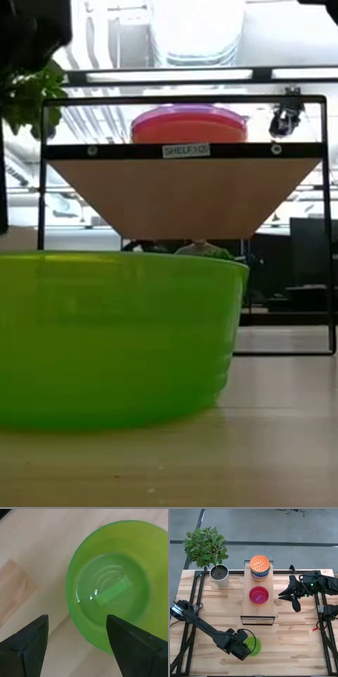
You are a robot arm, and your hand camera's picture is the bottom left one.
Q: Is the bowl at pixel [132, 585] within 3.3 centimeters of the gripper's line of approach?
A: no
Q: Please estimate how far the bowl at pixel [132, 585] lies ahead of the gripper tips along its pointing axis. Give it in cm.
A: 7.2
